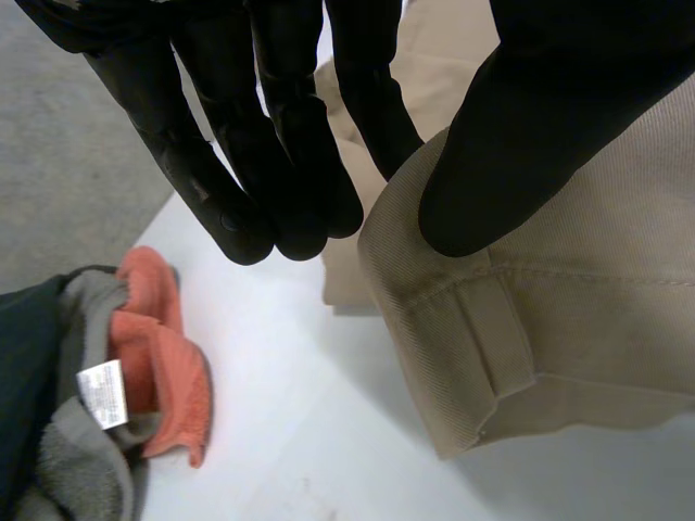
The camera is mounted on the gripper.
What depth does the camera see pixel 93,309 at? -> Depth: 36.5 cm.
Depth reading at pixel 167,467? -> It's 29.4 cm away.
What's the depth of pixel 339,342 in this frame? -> Looks like 26.0 cm.
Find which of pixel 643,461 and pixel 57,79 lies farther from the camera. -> That's pixel 57,79.
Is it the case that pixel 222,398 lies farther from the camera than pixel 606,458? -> Yep
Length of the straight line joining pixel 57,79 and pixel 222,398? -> About 50.4 cm apart.
